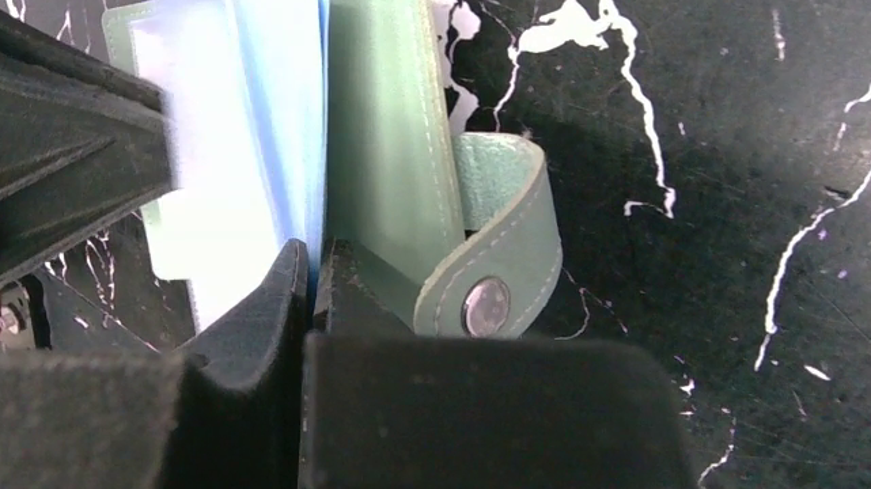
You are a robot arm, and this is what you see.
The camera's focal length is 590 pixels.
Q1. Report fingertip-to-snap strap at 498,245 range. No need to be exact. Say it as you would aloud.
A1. Two inches.

